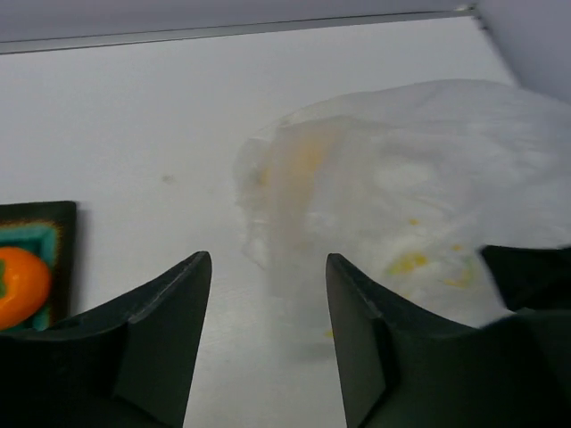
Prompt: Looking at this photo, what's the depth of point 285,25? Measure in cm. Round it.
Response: 62 cm

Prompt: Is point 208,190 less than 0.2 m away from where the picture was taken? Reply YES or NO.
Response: NO

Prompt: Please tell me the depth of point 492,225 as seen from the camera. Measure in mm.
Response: 500 mm

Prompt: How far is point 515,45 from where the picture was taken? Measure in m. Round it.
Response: 0.62 m

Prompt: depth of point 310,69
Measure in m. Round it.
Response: 0.59 m

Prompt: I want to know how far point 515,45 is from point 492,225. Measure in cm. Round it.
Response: 36 cm

